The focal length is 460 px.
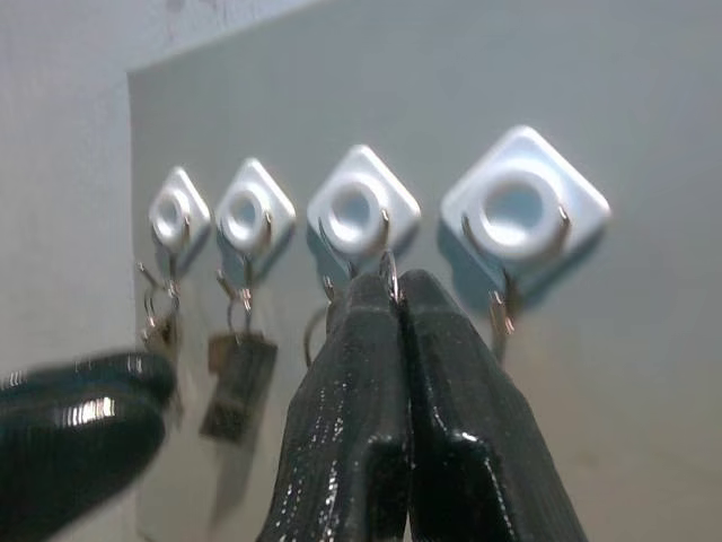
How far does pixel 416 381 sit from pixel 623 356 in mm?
84

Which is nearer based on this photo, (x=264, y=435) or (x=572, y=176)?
(x=572, y=176)

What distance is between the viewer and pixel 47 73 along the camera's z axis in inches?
13.03

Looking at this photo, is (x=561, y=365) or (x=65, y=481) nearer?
(x=65, y=481)

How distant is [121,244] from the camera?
0.275 m

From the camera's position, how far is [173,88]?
0.776 feet

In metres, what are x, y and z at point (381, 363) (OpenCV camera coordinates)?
(0.003, 0.014, 0.065)

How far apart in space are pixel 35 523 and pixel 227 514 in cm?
15.0

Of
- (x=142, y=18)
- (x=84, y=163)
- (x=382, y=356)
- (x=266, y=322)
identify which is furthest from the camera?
(x=84, y=163)

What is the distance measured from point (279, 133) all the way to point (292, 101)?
14 mm

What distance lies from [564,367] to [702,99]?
0.076 m

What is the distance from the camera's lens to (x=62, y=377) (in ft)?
0.348

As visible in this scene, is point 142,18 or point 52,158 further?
point 52,158

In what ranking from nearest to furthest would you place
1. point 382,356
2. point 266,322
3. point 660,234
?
1. point 382,356
2. point 660,234
3. point 266,322

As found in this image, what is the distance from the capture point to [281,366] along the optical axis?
19.2 centimetres

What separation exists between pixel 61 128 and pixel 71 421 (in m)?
0.312

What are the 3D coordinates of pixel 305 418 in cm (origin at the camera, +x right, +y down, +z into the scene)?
(-0.7, 2.0, 6.1)

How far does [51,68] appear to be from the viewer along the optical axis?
1.071ft

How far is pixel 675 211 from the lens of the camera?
4.47 inches

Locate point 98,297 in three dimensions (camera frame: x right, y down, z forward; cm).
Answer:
(-16.9, 2.2, 29.7)

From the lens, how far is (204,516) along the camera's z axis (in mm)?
227

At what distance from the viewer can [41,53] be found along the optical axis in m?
0.336

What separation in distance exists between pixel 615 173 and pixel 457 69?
0.057 m
